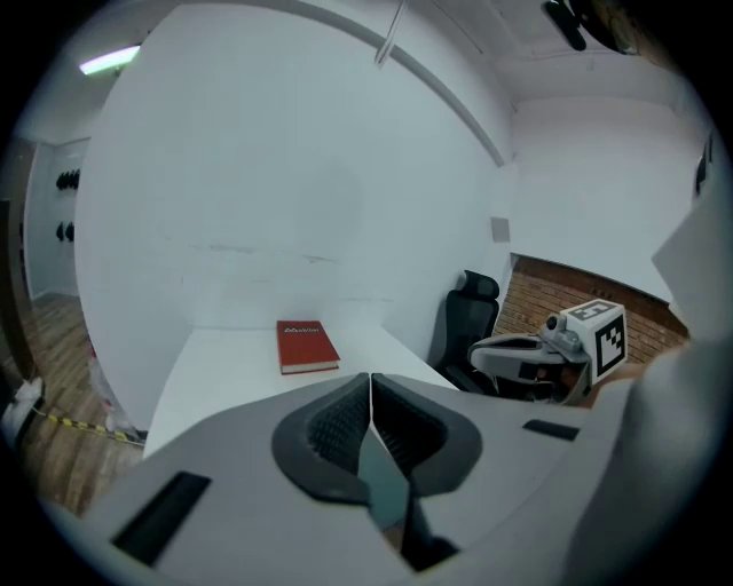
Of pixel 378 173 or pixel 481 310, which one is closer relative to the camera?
pixel 378 173

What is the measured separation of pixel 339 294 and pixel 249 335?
1.215ft

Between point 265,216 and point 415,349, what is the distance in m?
1.083

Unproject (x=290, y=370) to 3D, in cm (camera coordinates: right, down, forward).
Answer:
(-20.5, 20.9, 41.9)

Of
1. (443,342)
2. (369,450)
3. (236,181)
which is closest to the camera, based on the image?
(369,450)

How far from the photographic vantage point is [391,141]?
58.5cm

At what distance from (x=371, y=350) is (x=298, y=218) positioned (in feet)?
1.772

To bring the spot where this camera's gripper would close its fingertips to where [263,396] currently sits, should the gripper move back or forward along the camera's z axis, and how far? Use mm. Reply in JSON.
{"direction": "forward", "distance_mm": 215}

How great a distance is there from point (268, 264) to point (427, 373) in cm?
66.0

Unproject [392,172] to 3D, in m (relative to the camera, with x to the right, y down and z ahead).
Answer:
(0.107, -0.508, 0.637)

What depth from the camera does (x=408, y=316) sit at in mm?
949

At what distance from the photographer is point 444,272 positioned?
100.4 cm

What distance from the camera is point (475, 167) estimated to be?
0.892 metres

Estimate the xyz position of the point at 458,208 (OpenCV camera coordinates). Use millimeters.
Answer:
(550, -504, 905)

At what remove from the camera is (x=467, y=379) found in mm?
741

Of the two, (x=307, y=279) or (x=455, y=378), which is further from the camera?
(x=455, y=378)

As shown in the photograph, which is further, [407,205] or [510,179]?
[510,179]

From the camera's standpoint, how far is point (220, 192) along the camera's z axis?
0.384 metres

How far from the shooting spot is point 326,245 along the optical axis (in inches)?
24.05

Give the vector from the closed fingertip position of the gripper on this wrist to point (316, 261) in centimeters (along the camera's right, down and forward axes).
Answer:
(-19.0, -16.8, 49.9)

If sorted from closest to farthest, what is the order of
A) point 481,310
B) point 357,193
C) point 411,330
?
point 357,193
point 411,330
point 481,310

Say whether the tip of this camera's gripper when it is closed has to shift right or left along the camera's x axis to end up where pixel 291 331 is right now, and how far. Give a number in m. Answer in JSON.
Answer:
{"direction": "left", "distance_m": 0.269}

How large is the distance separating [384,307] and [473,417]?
784 millimetres

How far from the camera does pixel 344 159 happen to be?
0.531 metres

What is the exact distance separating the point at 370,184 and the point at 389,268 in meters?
0.367

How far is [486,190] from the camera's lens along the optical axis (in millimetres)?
1012

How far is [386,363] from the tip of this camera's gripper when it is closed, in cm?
50.5
